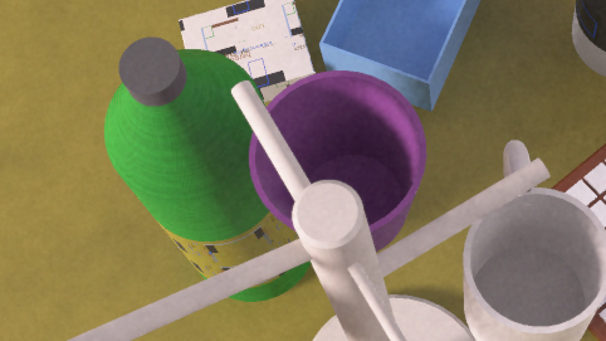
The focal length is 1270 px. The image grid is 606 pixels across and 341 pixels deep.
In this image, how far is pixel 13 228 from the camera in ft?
3.046

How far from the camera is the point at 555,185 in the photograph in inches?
34.41

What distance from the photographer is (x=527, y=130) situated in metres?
0.902

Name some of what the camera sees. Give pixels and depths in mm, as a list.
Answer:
- bin (406, 9): 941 mm
- box (255, 39): 922 mm
- mug (534, 272): 680 mm

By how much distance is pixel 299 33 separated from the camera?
919 mm

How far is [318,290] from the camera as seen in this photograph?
88.5 centimetres

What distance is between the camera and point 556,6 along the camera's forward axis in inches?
36.62
